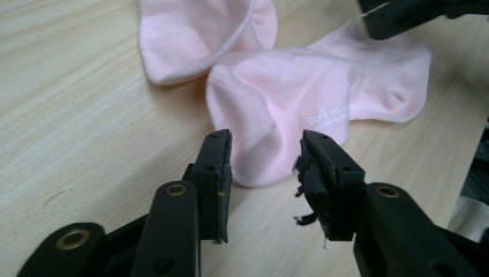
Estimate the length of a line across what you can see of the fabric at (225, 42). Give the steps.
Physical size ≈ 8.8 cm
Edges: (140, 42), (275, 42)
Size in the image = 275 - 140 = 135 px
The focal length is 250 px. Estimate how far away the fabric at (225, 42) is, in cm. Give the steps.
Depth = focal length × physical size / size in the image = 250 × 8.8 / 135 = 16.3 cm
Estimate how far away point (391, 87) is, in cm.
19.2
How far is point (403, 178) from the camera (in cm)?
17.6
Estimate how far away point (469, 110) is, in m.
0.23
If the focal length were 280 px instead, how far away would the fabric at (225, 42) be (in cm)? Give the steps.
Depth = focal length × physical size / size in the image = 280 × 8.8 / 135 = 18.3 cm
